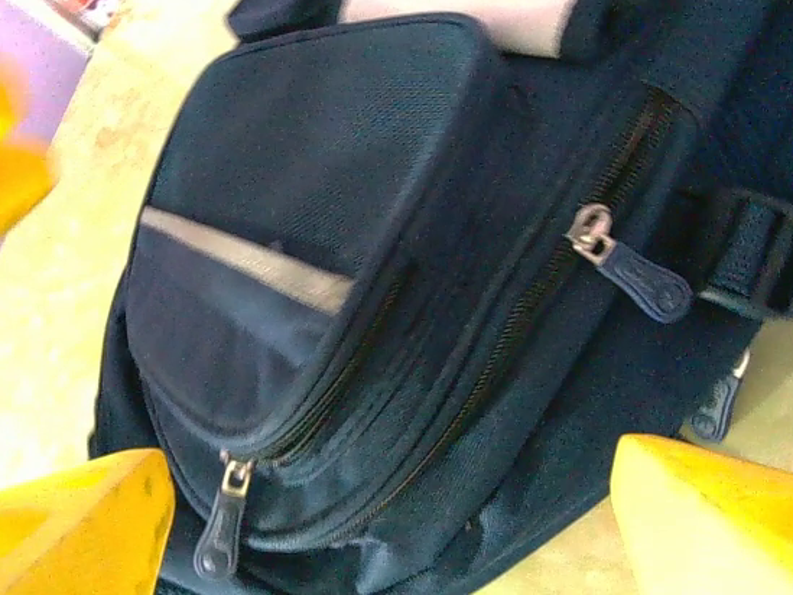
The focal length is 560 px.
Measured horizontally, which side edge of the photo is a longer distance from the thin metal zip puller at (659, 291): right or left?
Left
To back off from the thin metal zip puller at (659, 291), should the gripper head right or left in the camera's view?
Left
